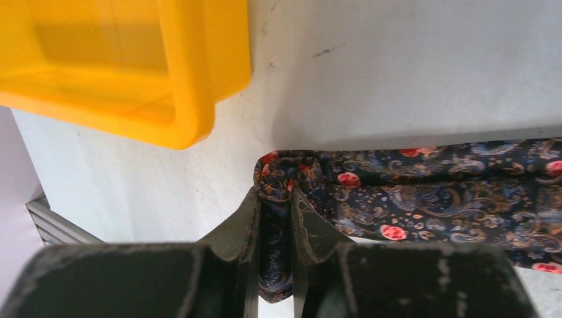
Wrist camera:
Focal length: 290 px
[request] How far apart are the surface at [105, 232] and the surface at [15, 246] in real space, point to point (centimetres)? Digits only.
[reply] 23.8
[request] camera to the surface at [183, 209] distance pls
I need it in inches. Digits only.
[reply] 9.7
